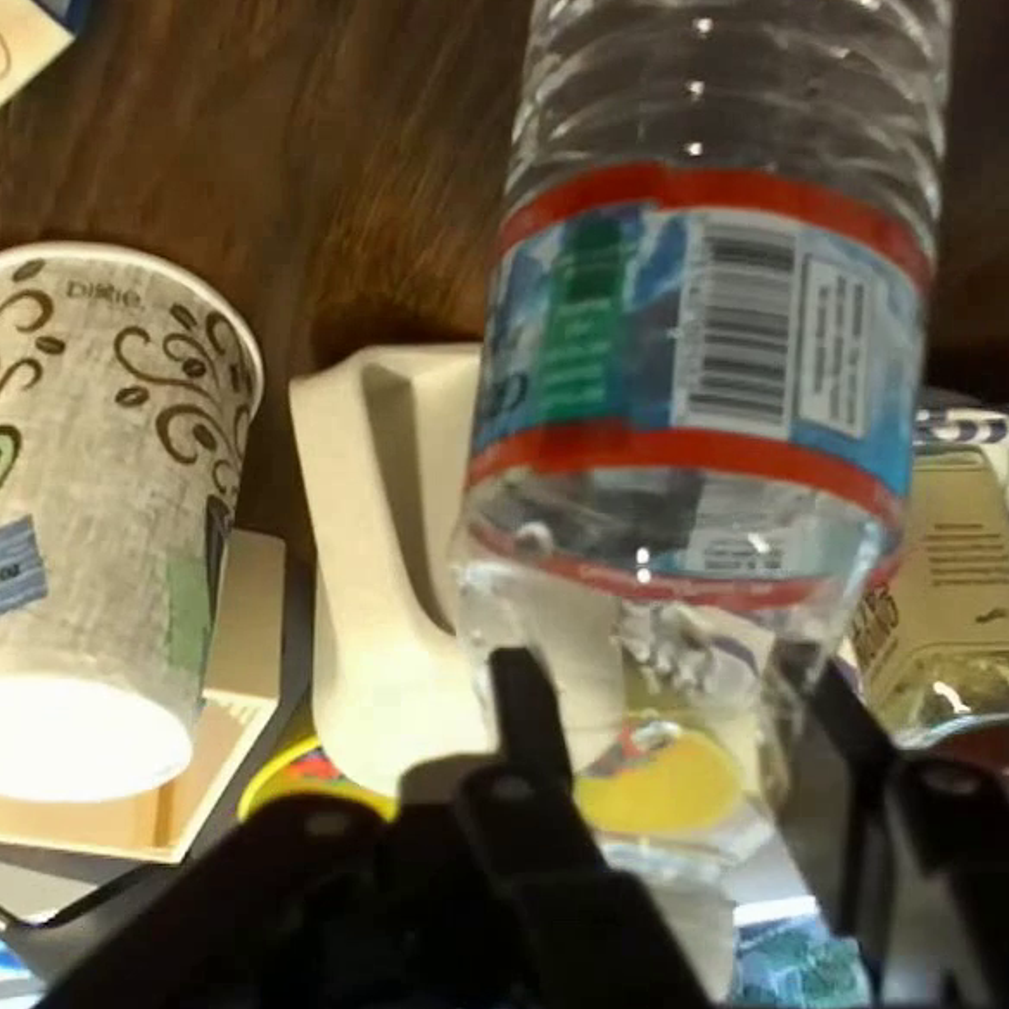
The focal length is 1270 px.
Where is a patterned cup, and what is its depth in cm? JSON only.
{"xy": [94, 353], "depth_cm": 29.6}
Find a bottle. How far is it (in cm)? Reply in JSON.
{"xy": [716, 241], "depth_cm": 15.6}
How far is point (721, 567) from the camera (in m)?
0.151
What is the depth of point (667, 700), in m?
0.153
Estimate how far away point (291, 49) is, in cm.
27.3
